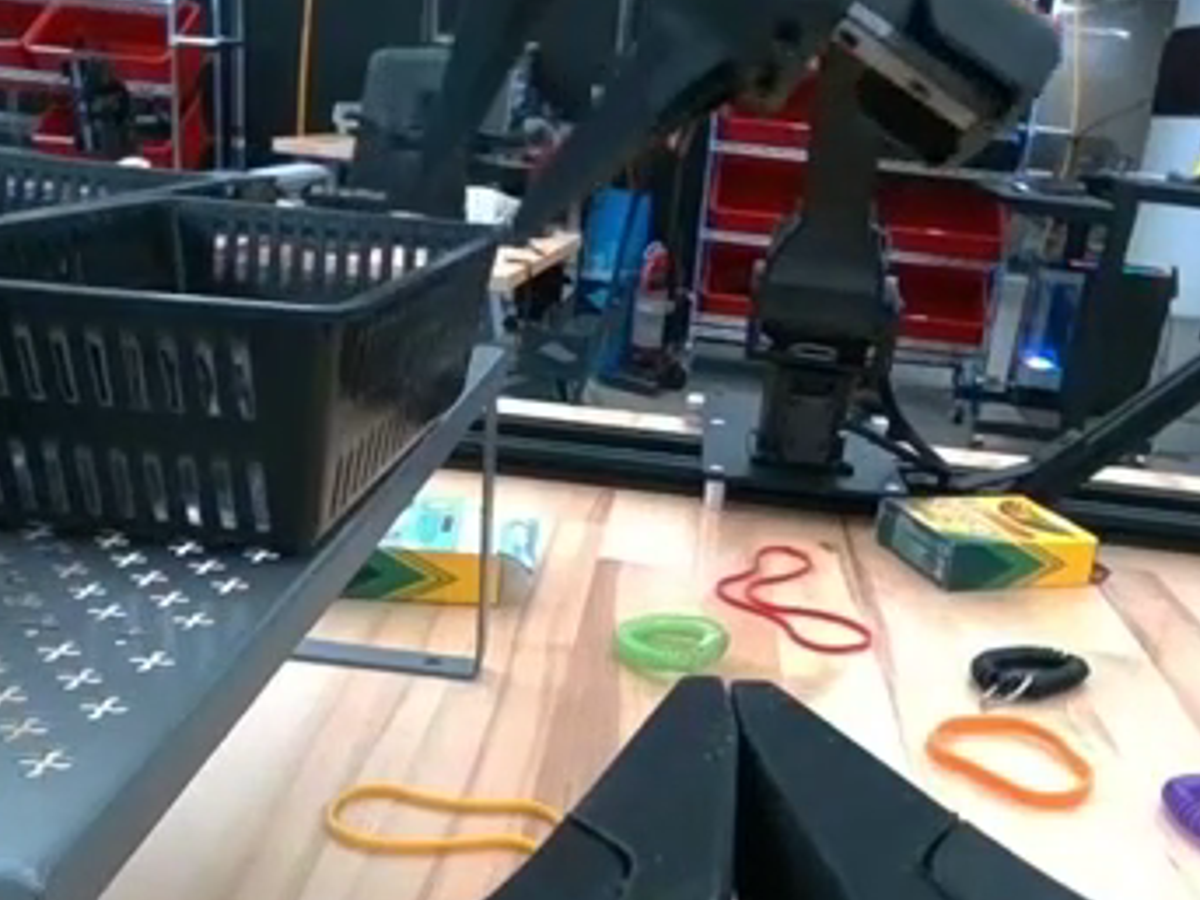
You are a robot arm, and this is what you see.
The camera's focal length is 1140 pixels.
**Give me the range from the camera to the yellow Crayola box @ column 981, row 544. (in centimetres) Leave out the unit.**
60.6

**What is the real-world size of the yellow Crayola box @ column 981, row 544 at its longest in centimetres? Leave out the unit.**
11.5

